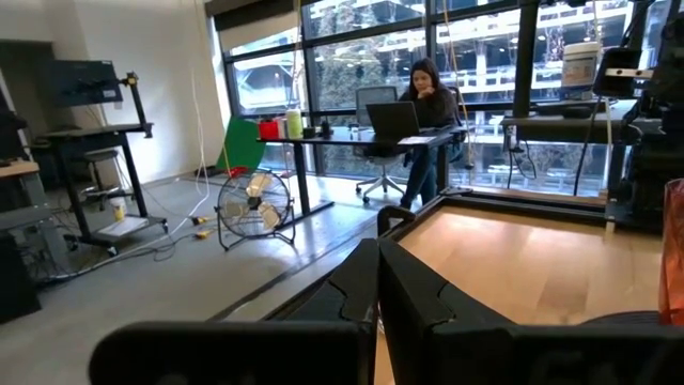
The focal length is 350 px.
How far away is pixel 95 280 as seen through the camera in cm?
223.1

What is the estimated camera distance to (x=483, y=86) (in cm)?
315.4

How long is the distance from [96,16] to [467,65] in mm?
3822

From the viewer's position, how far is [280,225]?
2.717 metres

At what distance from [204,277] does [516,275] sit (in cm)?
207.3

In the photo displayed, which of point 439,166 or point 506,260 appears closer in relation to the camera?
point 506,260

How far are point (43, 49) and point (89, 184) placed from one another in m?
1.446

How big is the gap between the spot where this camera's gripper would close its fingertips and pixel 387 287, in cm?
2.5

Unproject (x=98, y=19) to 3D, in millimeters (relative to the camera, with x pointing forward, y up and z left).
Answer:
(3608, 1856, 2600)

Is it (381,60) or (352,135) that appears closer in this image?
(352,135)

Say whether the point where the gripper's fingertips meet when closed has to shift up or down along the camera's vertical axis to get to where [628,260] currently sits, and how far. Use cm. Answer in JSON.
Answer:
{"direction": "down", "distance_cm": 7.4}

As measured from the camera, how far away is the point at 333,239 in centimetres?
262.2

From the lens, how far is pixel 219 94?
4704mm

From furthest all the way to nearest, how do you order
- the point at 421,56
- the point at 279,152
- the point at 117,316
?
the point at 279,152 > the point at 421,56 > the point at 117,316

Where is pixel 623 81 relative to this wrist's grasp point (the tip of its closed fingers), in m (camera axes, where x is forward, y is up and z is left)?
(0.346, 0.171, -0.361)

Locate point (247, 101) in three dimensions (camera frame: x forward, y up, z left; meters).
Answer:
(4.639, 1.273, 1.316)

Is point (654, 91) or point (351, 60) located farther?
point (351, 60)

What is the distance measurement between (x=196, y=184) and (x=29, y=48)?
2.101 metres

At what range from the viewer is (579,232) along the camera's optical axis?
595 millimetres

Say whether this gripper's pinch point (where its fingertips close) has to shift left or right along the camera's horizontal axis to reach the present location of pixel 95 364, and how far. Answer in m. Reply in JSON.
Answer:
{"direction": "left", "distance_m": 0.035}

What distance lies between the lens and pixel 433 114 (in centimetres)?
259.4

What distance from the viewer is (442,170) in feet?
7.888

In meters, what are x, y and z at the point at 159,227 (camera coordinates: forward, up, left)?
(3.082, -0.282, 1.663)

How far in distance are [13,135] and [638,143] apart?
3.091m

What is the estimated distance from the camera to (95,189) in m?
3.667

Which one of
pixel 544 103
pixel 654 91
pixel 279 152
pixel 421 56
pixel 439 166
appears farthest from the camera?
pixel 279 152

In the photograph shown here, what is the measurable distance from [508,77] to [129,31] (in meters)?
4.015
